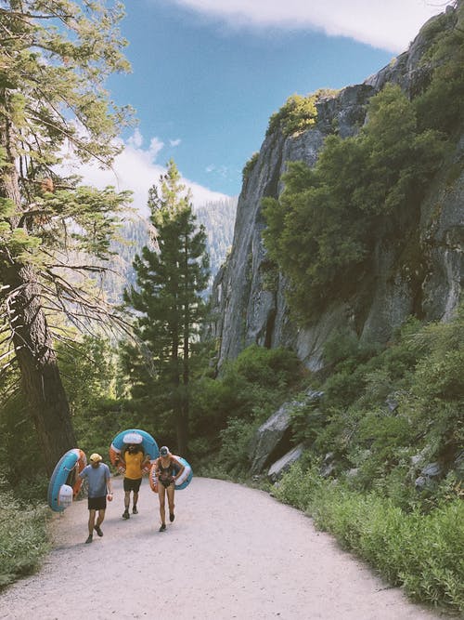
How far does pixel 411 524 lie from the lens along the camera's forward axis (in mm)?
4750

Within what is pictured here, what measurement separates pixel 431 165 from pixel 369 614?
14.1 m

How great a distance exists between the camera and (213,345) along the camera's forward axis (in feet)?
65.5

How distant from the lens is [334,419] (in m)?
11.1

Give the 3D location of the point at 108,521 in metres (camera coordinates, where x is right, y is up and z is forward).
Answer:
(-2.58, -4.38, 8.77)

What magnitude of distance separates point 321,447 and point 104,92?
10332 mm

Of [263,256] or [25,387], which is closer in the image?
[25,387]

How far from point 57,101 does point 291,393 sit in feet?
42.9

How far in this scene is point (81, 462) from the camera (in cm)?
835

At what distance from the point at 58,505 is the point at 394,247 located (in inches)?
541

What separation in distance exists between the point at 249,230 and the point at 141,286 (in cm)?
1582

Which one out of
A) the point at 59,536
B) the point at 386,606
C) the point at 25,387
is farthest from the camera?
the point at 25,387

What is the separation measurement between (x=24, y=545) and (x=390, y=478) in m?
5.47

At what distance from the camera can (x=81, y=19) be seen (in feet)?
29.8

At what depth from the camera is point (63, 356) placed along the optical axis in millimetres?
14391

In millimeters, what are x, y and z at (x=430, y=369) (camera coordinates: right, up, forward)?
(2862, -858, 6094)

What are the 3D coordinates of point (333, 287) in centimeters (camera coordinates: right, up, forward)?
(452, 99, 1877)

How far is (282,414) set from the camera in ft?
46.9

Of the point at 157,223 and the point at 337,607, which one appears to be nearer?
the point at 337,607

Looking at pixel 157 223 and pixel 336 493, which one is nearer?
pixel 336 493

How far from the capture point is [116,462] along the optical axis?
9438 millimetres

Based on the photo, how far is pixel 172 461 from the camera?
820 cm

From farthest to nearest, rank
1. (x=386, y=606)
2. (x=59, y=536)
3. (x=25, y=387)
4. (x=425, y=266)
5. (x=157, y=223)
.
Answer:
(x=157, y=223) > (x=425, y=266) > (x=25, y=387) > (x=59, y=536) > (x=386, y=606)
